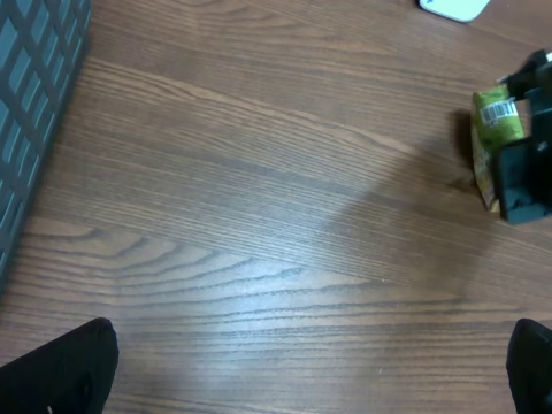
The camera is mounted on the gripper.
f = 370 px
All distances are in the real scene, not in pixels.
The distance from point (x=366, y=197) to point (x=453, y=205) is 107 mm.
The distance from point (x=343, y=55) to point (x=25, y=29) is 311 mm.
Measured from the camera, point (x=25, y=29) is 231 mm away.
